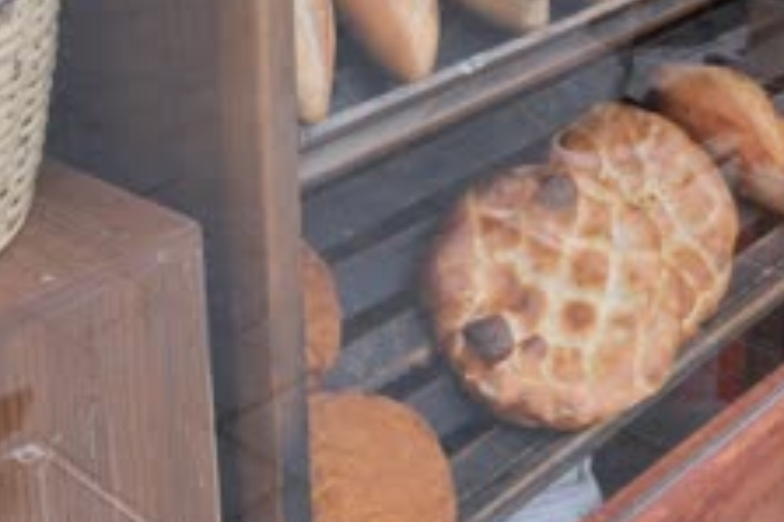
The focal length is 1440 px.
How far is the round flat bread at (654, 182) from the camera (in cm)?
157.6
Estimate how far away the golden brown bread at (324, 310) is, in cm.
120.9
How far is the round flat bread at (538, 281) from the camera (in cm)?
140.7
